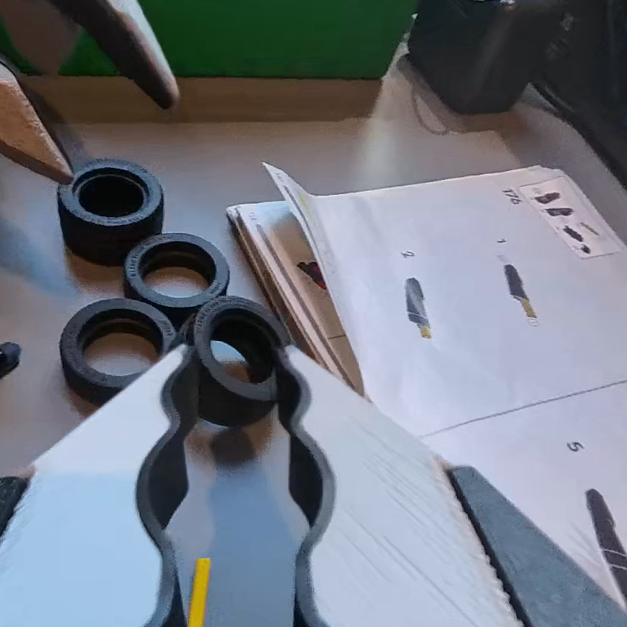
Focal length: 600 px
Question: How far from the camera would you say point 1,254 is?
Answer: Depth: 244 millimetres.

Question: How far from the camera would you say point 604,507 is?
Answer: Depth: 197 millimetres.

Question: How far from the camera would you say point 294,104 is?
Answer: Depth: 366 millimetres.

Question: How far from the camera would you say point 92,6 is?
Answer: Depth: 182 millimetres.

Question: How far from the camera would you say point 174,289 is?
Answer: Depth: 253 millimetres.

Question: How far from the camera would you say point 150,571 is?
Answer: Depth: 71 millimetres.

